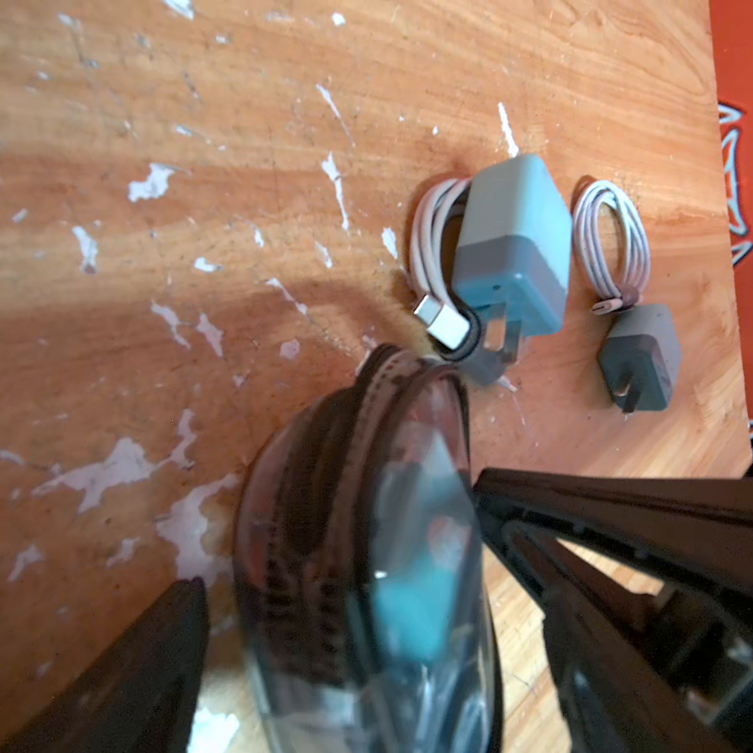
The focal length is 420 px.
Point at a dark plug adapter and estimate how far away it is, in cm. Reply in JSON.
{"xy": [642, 349], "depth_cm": 21.8}
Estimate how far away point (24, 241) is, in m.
0.08
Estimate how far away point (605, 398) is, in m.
0.24
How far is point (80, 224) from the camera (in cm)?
9.0
